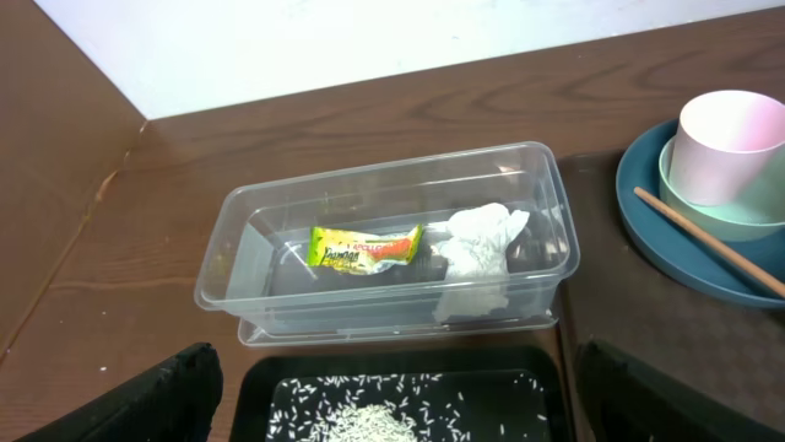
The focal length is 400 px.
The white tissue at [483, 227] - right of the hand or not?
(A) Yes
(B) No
A
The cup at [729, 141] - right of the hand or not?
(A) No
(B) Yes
B
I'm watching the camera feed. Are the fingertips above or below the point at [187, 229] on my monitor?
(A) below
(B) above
A
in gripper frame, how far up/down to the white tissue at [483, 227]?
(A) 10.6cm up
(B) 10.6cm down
B
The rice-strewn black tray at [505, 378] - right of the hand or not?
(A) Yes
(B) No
A
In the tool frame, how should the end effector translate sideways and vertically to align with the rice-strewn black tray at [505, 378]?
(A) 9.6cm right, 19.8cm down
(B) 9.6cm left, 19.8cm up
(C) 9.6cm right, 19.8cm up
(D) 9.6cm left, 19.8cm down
A
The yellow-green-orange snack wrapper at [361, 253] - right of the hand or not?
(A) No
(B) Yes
A
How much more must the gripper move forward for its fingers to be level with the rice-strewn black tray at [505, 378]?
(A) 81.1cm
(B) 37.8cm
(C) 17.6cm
C
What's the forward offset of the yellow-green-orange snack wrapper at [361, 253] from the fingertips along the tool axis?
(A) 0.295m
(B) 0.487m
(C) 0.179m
A
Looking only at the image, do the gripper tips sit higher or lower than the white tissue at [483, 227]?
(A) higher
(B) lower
B
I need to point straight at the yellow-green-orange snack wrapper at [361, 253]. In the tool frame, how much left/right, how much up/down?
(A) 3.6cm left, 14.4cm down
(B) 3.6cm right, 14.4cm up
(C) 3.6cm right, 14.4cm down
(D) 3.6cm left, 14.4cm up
A
